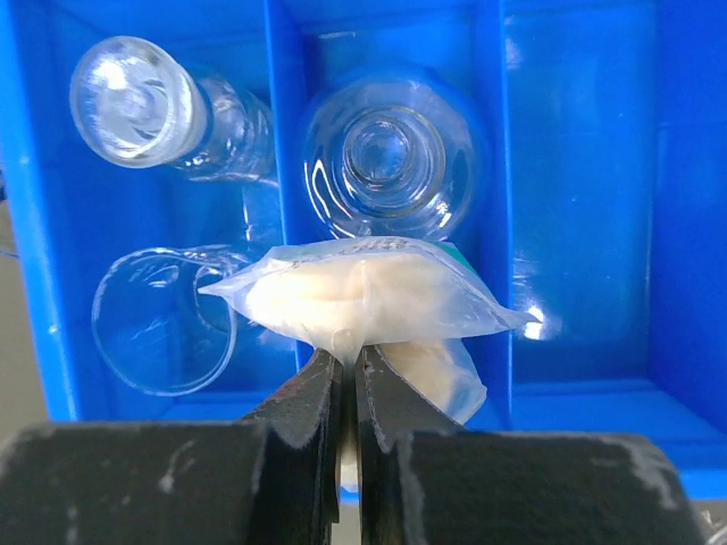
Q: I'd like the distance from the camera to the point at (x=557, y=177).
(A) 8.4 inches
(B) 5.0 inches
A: A
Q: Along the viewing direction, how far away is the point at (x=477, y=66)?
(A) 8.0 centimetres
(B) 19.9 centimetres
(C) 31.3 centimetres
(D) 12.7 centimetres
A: B
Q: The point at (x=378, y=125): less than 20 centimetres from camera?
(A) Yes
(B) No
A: A
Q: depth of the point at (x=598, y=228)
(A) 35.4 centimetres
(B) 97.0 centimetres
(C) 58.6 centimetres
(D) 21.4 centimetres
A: D
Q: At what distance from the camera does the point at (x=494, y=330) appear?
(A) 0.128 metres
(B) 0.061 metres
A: A
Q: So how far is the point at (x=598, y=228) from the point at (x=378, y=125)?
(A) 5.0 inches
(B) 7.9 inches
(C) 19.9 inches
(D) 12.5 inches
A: A
